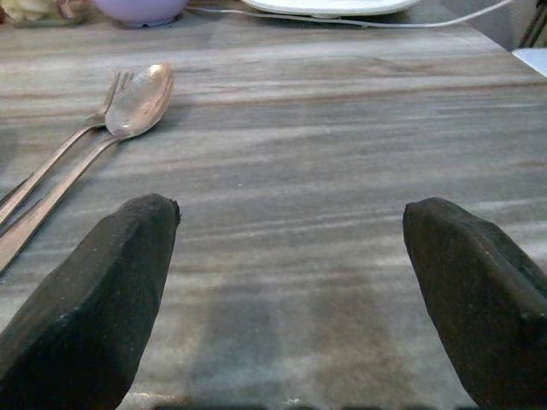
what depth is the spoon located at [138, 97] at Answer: About 21.1 cm.
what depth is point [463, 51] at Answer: About 29.7 cm.
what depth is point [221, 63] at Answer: About 28.7 cm.
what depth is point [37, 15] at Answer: About 40.1 cm.
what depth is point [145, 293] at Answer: About 7.6 cm.
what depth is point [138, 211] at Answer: About 8.2 cm.
